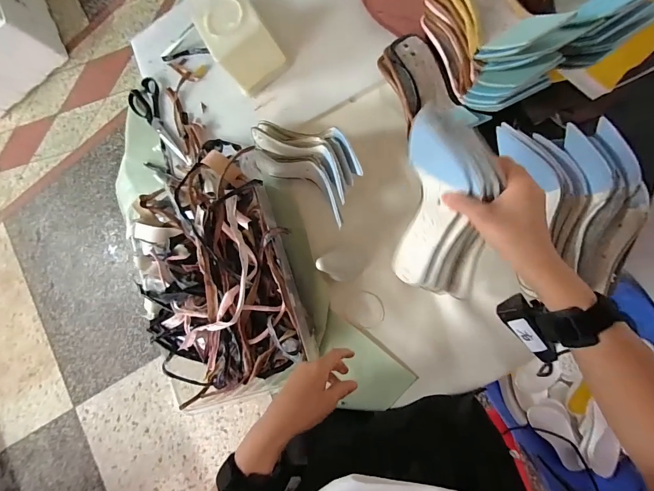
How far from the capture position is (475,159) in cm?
31.8

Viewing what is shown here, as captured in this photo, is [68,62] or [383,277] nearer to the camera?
[383,277]

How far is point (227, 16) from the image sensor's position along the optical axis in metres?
0.553

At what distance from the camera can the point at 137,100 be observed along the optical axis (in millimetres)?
719

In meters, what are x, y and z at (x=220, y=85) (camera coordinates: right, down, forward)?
(-0.213, -0.320, 0.669)

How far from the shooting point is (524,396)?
1.046 meters

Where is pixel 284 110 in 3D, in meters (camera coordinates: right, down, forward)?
(-0.079, -0.253, 0.628)

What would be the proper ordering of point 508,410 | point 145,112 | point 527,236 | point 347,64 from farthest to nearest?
point 508,410, point 145,112, point 347,64, point 527,236

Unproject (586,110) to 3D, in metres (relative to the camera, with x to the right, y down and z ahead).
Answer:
(0.392, -0.204, 0.506)

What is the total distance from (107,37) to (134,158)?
1.423m

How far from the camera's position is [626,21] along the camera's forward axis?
0.383 metres

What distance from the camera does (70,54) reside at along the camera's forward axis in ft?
5.533

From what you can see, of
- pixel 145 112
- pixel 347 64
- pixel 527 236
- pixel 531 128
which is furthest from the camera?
pixel 145 112

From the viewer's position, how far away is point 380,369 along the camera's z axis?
1.866 feet

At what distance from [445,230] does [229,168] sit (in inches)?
14.09

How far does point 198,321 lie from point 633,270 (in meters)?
1.096

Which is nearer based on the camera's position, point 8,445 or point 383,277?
point 383,277

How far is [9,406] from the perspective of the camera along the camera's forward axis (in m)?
1.630

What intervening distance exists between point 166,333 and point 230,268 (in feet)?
0.558

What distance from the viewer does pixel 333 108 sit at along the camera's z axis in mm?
611

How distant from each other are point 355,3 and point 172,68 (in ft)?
1.298

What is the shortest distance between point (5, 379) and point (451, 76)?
7.471 feet

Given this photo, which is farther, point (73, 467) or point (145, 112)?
point (73, 467)
